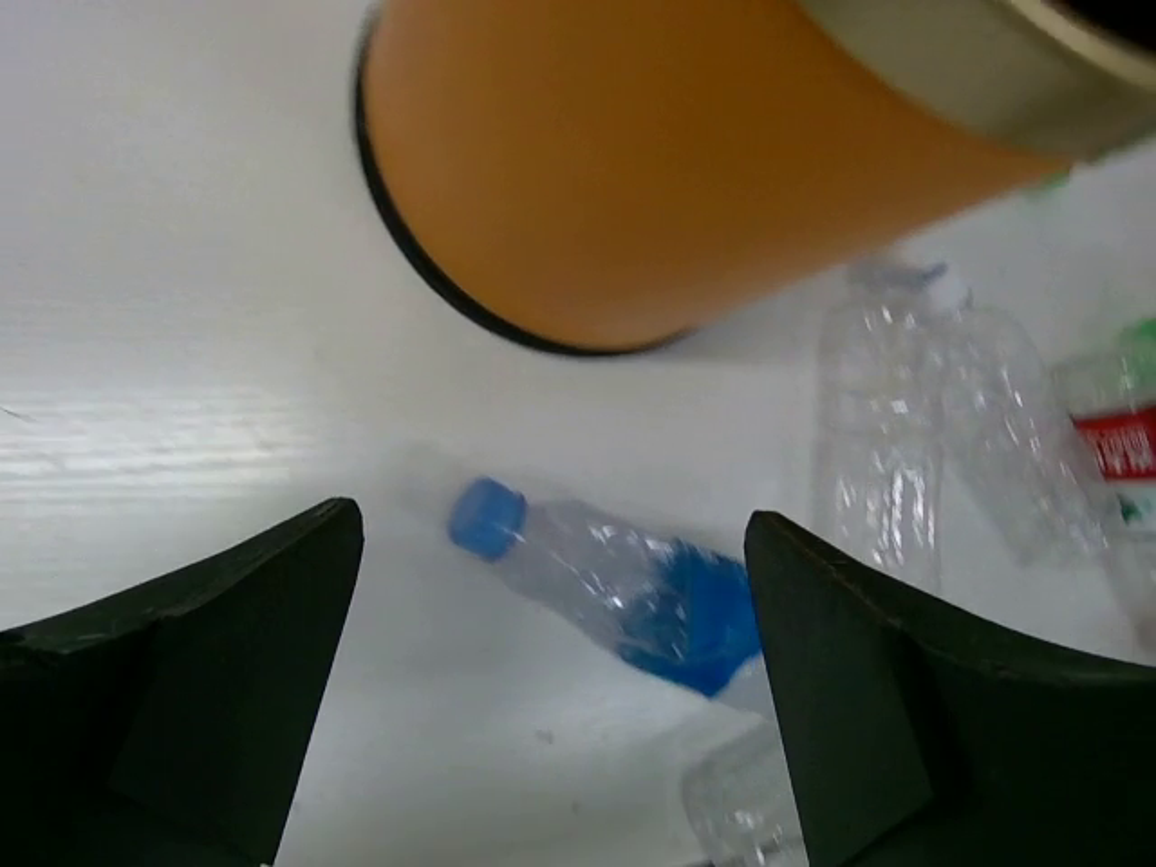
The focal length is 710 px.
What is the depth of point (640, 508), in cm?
37.2
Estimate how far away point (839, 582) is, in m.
0.098
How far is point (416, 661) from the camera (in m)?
0.323
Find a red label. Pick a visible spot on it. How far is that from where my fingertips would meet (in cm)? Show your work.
Where the fingertips would meet: at (549, 519), depth ≈ 14.9 cm
Red label: at (1122, 441), depth ≈ 48.0 cm
Ahead = object depth - fingertip depth = 48.0 - 14.9 = 33.1 cm
Right of the fingertips ≈ 37.9 cm
Down from the fingertips ≈ -1.6 cm
Total distance = √(ahead² + right² + down²) = √(33.1² + 37.9² + (-1.6)²) = 50.3 cm
